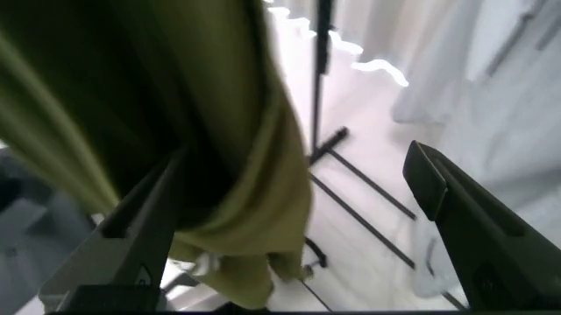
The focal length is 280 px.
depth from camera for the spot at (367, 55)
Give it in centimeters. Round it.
Depth: 142 centimeters.
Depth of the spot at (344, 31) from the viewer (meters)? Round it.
I'd estimate 1.47 meters.
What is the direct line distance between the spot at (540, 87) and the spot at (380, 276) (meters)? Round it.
About 0.76 meters apart.
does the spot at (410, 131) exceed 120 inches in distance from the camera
No.
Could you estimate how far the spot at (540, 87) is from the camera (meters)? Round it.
Depth: 0.34 meters.
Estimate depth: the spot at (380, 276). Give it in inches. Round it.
Its depth is about 37 inches.
